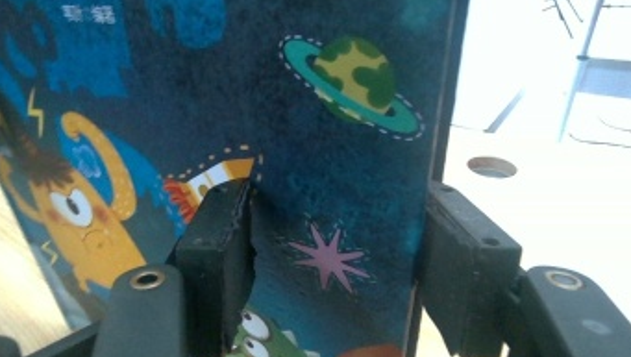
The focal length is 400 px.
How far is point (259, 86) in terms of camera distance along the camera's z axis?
0.086 m

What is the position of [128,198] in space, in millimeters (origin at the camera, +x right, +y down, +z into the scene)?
(-67, 7, 139)

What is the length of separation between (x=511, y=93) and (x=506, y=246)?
2.288 metres

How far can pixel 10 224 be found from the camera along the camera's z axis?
372 millimetres

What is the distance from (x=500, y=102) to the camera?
2.019m

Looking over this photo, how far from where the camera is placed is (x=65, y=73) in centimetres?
12.1

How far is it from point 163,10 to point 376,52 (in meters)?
0.049

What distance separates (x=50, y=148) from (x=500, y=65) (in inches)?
81.29

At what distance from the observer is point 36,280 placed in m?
0.303

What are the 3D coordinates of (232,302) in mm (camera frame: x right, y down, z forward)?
(-16, 24, 75)

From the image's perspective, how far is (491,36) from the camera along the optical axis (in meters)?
1.765

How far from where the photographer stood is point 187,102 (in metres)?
0.096

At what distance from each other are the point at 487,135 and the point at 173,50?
1.579 ft

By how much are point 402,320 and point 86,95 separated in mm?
111

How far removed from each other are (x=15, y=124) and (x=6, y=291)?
8.01 inches

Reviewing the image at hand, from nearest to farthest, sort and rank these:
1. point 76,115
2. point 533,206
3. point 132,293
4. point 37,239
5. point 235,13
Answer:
point 132,293 < point 235,13 < point 76,115 < point 37,239 < point 533,206

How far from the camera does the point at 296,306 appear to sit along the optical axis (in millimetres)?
107

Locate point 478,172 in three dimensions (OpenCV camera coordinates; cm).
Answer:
(17.0, -0.6, 43.0)

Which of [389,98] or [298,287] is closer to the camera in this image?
[389,98]

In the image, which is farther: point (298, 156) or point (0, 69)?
point (0, 69)

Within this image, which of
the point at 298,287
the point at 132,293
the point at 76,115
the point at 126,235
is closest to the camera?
the point at 132,293

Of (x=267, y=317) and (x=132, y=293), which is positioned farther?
(x=267, y=317)

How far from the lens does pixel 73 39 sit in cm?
10.9
